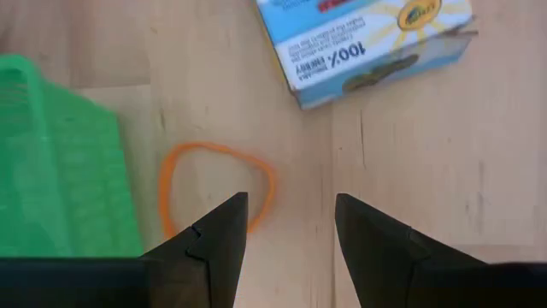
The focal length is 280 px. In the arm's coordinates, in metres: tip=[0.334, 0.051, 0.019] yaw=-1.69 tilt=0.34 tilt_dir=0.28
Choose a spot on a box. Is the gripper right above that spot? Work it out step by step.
Box: pixel (354, 44)
Going straight down, the gripper lands at: (300, 190)
Error right in the image ≈ 0.021 m
Error up in the image ≈ 0.061 m
Image right, in the arm's axes = (cos(yaw), sin(yaw)) = (cos(-1.69), sin(-1.69)) = (-0.119, -0.993)
Image up, in the arm's axes = (-sin(yaw), cos(yaw)) = (0.993, -0.119)
Move = error right · image right + error up · image up = 0.021 · (-0.119, -0.993) + 0.061 · (0.993, -0.119) = (0.058, -0.028) m
Goal = tip + move = (0.334, 0.051) + (0.058, -0.028) = (0.392, 0.023) m
Distance to move = √(0.058² + (-0.028)²) = 0.064 m
Lined up (within 0.02 m)? 0.064 ≥ 0.02, so no
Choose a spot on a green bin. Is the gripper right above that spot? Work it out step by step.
Green bin: pixel (67, 210)
Going straight down, the gripper lands at: (300, 190)
Error right in the image ≈ -0.078 m
Error up in the image ≈ 0.000 m
Image right, in the arm's axes = (cos(yaw), sin(yaw)) = (cos(-1.69), sin(-1.69)) = (-0.119, -0.993)
Image up, in the arm's axes = (-sin(yaw), cos(yaw)) = (0.993, -0.119)
Move = error right · image right + error up · image up = -0.078 · (-0.119, -0.993) + 0.000 · (0.993, -0.119) = (0.009, 0.077) m
Goal = tip + move = (0.334, 0.051) + (0.009, 0.077) = (0.343, 0.128) m
Distance to move = √(0.009² + 0.077²) = 0.078 m
Lined up (within 0.02 m)? 0.078 ≥ 0.02, so no
